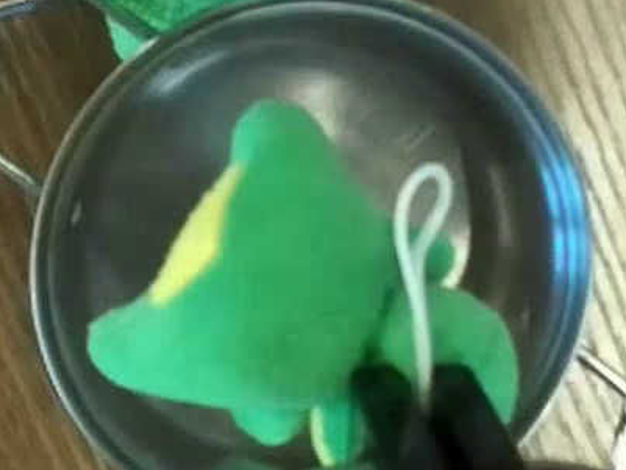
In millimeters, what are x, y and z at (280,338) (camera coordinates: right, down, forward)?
(-5, 15, 166)

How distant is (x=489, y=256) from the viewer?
0.784ft

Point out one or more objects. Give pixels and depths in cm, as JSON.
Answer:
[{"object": "silver pot", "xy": [361, 63], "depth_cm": 22.8}, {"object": "green plush toy", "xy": [267, 289], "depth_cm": 16.5}]

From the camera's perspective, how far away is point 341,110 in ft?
0.760

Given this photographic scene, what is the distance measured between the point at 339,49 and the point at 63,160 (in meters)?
0.058

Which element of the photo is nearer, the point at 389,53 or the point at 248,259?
the point at 248,259

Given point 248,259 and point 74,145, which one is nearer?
point 248,259

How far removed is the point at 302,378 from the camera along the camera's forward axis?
168 mm

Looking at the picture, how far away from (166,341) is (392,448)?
4.5 cm

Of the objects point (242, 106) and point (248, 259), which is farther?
point (242, 106)

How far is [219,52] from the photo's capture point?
0.224 metres

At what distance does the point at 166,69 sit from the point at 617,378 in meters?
0.116

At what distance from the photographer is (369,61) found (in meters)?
0.228

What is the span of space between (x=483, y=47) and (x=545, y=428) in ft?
0.278

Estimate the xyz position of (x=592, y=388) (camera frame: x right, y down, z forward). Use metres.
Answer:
(0.060, 0.033, 0.251)

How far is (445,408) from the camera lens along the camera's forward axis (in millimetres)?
151

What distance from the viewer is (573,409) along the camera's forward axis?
9.89 inches

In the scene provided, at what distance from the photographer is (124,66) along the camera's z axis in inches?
8.63
